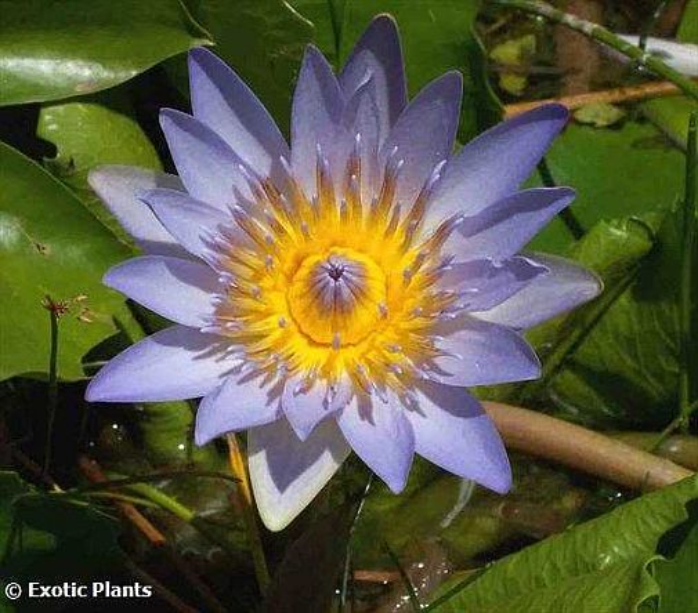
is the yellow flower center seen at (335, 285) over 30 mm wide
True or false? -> true
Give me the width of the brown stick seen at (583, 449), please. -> 11 mm
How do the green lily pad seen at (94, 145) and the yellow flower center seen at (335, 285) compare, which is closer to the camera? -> the yellow flower center
